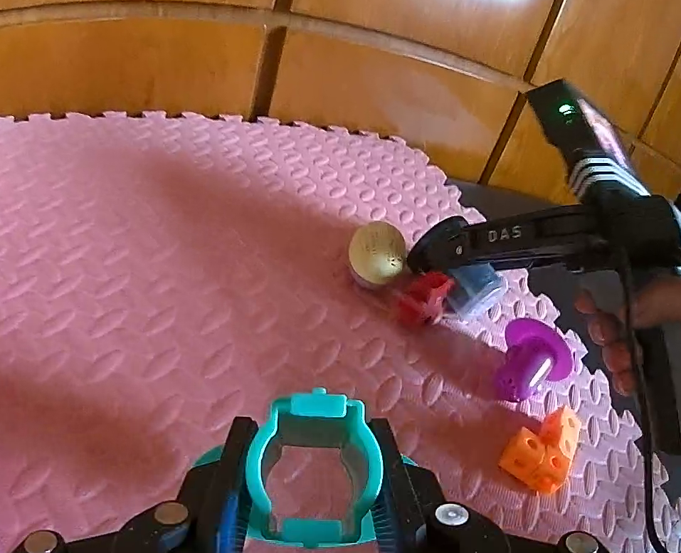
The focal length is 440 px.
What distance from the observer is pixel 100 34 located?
36.6cm

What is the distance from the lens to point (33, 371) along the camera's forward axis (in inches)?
7.20

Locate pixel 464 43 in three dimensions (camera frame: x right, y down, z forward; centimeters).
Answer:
(17.1, -31.7, 51.9)

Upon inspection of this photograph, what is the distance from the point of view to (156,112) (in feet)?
1.472

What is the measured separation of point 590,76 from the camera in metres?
0.607

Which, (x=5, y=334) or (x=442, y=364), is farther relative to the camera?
(x=442, y=364)

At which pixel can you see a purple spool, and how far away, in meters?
(529, 363), 0.259 meters

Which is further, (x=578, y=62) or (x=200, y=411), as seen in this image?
(x=578, y=62)

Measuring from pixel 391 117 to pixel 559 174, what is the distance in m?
0.382

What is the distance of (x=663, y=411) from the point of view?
0.176 metres

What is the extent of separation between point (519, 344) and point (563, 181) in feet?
2.039

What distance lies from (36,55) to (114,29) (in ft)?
0.306

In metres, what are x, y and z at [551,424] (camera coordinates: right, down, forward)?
(0.135, 0.090, 0.243)

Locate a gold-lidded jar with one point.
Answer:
(378,254)

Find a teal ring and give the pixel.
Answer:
(316, 470)

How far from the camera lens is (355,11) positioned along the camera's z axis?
1.477 ft

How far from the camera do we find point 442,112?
0.586 meters

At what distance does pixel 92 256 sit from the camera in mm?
258

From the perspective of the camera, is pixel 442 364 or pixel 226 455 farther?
pixel 442 364

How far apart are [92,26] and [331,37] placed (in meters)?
0.273
